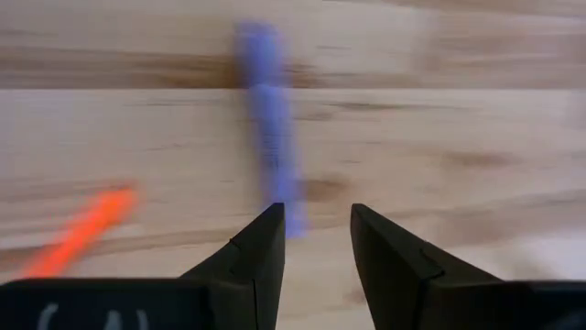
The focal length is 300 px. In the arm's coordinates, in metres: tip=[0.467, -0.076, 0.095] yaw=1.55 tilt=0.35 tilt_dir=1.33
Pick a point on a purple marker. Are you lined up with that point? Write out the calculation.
Purple marker: at (270, 128)
Spot straight below the gripper: (267, 146)
Offset right in the image ≈ 0.003 m
Offset up in the image ≈ 0.011 m
Image right, in the arm's axes = (cos(yaw), sin(yaw)) = (cos(1.55), sin(1.55)) = (0.021, 1.000)
Image up, in the arm's axes = (-sin(yaw), cos(yaw)) = (-1.000, 0.021)
Move = offset right × image right + offset up × image up = 0.003 × (0.021, 1.000) + 0.011 × (-1.000, 0.021) = (-0.011, 0.003) m
Goal = tip + move = (0.467, -0.076) + (-0.011, 0.003) = (0.456, -0.073) m
Distance to move = √((-0.011)² + 0.003²) = 0.011 m
Lined up (within 0.02 m)? 0.011 < 0.02, so yes
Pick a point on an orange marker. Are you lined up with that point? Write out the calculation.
Orange marker: at (78, 229)
Spot straight below the gripper: (267, 146)
Offset right in the image ≈ -0.113 m
Offset up in the image ≈ -0.041 m
Image right, in the arm's axes = (cos(yaw), sin(yaw)) = (cos(1.55), sin(1.55)) = (0.021, 1.000)
Image up, in the arm's axes = (-sin(yaw), cos(yaw)) = (-1.000, 0.021)
Move = offset right × image right + offset up × image up = -0.113 × (0.021, 1.000) + (-0.041) × (-1.000, 0.021) = (0.039, -0.114) m
Goal = tip + move = (0.467, -0.076) + (0.039, -0.114) = (0.506, -0.190) m
Distance to move = √(0.039² + (-0.114)²) = 0.120 m
Lined up (within 0.02 m)? 0.120 ≥ 0.02, so no
